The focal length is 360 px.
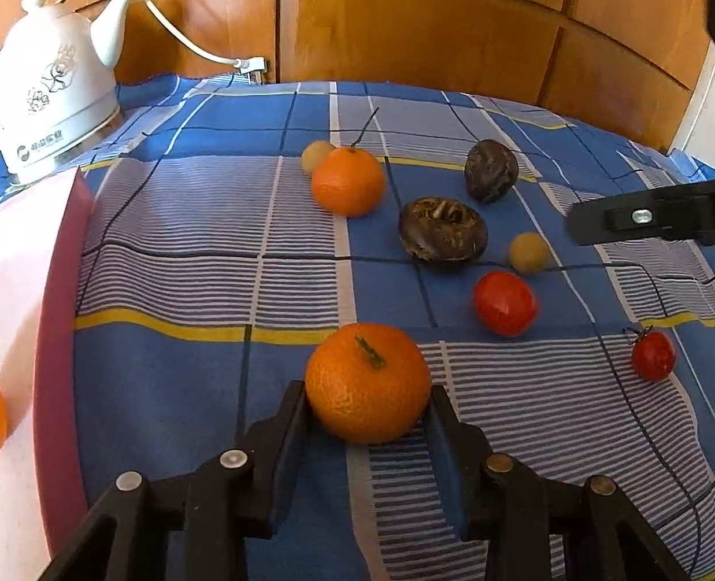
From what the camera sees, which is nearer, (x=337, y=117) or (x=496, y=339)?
(x=496, y=339)

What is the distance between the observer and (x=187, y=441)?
0.10 metres

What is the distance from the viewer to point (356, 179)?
18.1 cm

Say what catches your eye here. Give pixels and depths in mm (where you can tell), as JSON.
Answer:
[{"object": "white ceramic kettle", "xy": [50, 83]}, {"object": "mandarin", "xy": [368, 382], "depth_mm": 98}, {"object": "blue checked cloth", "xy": [570, 447], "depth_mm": 113}]

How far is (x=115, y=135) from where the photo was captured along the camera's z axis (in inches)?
10.48

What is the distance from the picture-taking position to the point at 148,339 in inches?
4.73

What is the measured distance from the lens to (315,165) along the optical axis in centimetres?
20.8

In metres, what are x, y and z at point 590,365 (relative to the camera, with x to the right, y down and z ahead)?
(0.112, 0.036, 0.142)

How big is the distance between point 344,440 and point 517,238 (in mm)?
139

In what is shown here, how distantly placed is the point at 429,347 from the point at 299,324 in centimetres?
5.4

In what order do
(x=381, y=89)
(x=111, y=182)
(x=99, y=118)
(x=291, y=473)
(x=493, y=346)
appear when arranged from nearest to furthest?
(x=291, y=473), (x=493, y=346), (x=111, y=182), (x=99, y=118), (x=381, y=89)

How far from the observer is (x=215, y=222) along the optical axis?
0.18m

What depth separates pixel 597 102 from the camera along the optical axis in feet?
1.42

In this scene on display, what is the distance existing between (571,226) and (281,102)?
0.30 m

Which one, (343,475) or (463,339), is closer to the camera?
(343,475)

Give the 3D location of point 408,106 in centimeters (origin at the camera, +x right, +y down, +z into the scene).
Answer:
(5.3, -19.5, 33.7)

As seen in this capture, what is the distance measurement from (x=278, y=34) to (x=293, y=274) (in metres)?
0.38

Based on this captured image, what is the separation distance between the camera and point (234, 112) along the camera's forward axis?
0.958 ft
